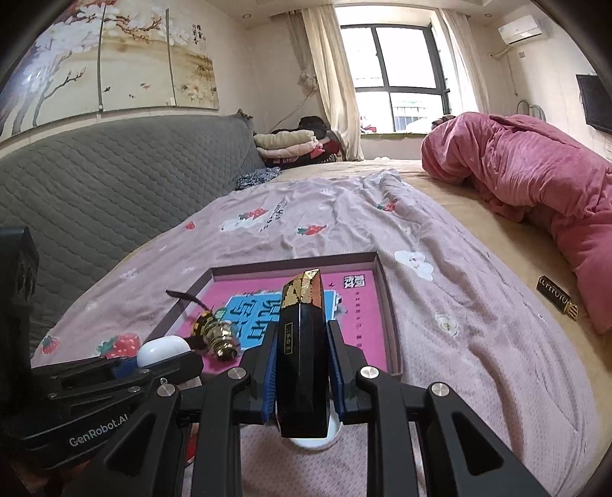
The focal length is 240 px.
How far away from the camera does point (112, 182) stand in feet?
1.967

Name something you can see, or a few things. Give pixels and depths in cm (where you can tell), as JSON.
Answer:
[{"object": "grey box", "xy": [390, 329], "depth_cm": 22.9}, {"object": "grey headboard", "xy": [96, 191]}]

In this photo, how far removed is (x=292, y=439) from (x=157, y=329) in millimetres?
234

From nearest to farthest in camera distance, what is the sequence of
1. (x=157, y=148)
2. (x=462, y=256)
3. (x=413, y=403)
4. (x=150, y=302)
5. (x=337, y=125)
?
(x=413, y=403) → (x=462, y=256) → (x=150, y=302) → (x=157, y=148) → (x=337, y=125)

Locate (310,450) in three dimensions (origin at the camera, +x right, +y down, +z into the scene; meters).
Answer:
(0.005, 0.153, 0.153)

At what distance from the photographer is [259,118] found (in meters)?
2.260

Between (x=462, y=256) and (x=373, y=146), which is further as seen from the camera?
(x=373, y=146)

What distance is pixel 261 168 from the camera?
1.693m

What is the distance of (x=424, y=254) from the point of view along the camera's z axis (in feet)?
1.285

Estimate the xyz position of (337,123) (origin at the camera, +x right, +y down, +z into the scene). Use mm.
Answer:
(370, -1598, 2225)

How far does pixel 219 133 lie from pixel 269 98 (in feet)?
5.177

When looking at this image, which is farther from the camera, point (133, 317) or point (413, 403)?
point (133, 317)

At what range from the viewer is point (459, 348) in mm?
210

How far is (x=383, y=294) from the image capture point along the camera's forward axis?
0.939ft

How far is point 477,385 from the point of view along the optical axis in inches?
6.23

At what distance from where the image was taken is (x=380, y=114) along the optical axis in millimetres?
2781

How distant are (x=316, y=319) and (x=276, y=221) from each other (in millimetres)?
563

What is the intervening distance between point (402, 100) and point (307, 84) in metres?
1.503
